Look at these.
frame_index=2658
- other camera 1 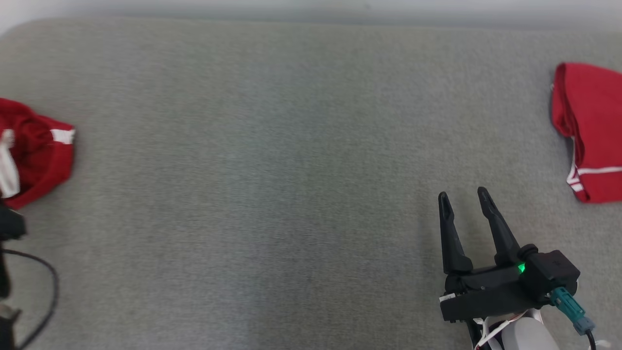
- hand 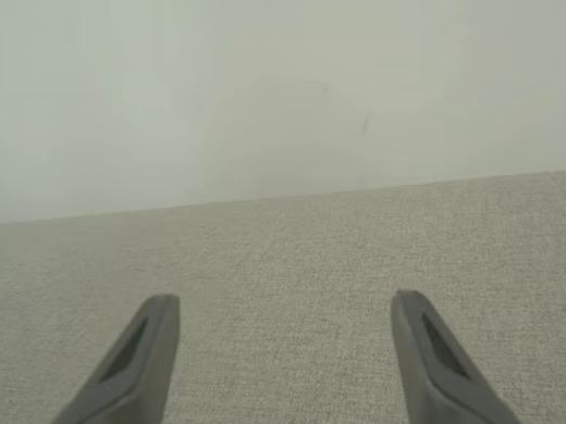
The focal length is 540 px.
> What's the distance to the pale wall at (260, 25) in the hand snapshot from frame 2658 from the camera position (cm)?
49.5
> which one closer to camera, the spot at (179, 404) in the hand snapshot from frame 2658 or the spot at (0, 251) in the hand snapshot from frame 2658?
spot at (179, 404) in the hand snapshot from frame 2658
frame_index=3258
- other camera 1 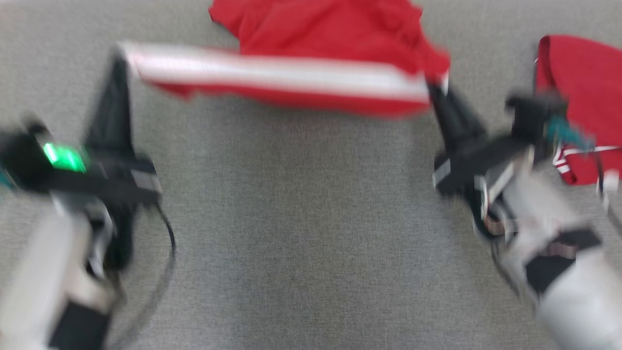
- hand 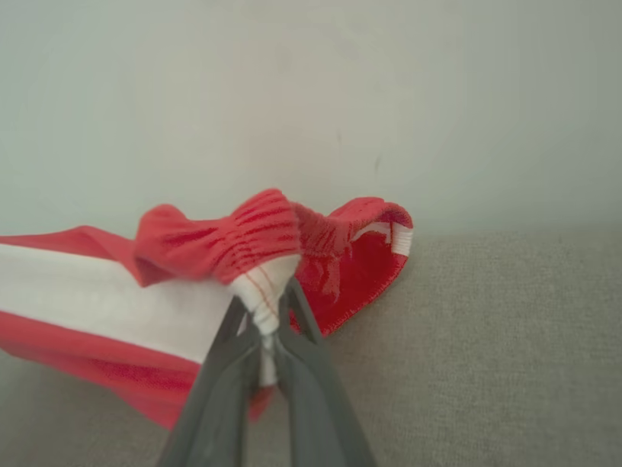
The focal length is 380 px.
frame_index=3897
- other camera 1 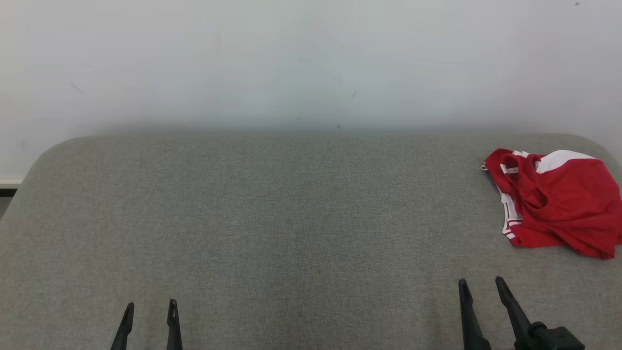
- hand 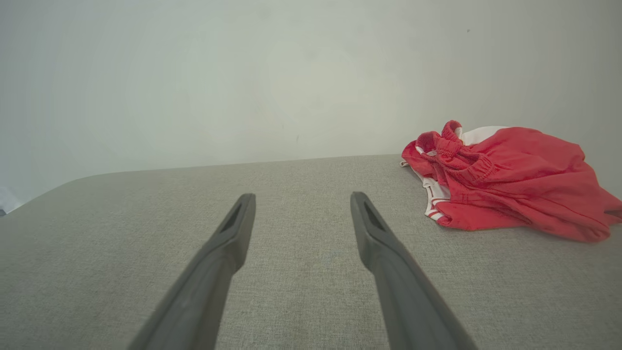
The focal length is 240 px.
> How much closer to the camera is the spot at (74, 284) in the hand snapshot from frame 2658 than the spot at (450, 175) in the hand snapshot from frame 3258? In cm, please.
7.7
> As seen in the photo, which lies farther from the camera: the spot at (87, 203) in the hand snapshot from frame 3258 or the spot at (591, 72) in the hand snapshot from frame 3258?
spot at (87, 203) in the hand snapshot from frame 3258
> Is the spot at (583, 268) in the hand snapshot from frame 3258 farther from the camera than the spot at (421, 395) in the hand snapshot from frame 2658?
yes
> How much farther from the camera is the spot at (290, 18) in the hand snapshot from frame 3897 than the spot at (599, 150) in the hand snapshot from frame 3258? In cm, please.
15.8
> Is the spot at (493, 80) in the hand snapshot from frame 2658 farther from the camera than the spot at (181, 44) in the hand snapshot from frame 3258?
yes
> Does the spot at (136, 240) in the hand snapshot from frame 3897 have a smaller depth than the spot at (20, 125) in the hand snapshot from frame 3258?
yes
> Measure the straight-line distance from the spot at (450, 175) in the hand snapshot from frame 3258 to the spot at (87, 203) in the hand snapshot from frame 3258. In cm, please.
51.0
